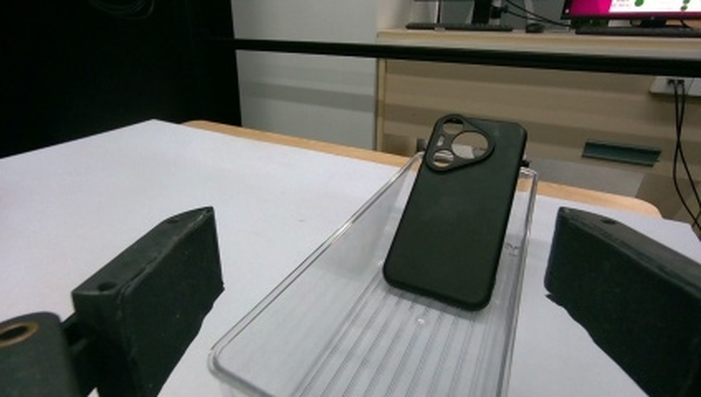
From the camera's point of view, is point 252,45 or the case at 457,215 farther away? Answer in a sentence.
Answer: From the camera's viewpoint, the farther of the case at 457,215 and point 252,45 is point 252,45.
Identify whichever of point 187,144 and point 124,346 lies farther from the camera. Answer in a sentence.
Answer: Depth comparison of point 187,144 and point 124,346: the farther is point 187,144.
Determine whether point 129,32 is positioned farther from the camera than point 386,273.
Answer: Yes
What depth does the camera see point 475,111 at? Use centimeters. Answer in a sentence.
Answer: The distance between the camera and point 475,111 comes out to 140.6 cm.
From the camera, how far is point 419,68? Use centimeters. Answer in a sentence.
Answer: The camera depth at point 419,68 is 143.2 cm.
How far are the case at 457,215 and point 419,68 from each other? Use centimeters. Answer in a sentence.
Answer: Point 419,68 lies at a distance from the case at 457,215 of about 129.1 cm.
